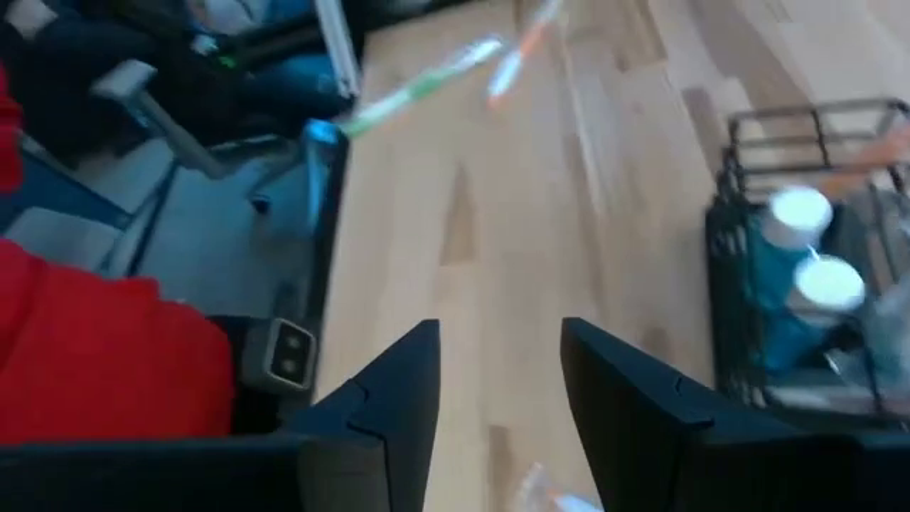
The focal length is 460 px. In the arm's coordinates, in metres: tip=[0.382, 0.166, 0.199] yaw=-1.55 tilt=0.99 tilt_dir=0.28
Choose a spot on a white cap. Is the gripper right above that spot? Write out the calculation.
White cap: at (798, 215)
Going straight down, the gripper lands at: (605, 463)
Error right in the image ≈ 0.108 m
Error up in the image ≈ 0.082 m
Image right, in the arm's axes = (cos(yaw), sin(yaw)) = (cos(-1.55), sin(-1.55)) = (0.021, -1.000)
Image up, in the arm's axes = (-sin(yaw), cos(yaw)) = (1.000, 0.021)
Move = error right · image right + error up · image up = 0.108 · (0.021, -1.000) + 0.082 · (1.000, 0.021) = (0.084, -0.106) m
New position = tip + move = (0.382, 0.166) + (0.084, -0.106) = (0.466, 0.060) m
Distance to move = √(0.084² + (-0.106)²) = 0.135 m
Lined up (within 0.02 m)? 0.135 ≥ 0.02, so no
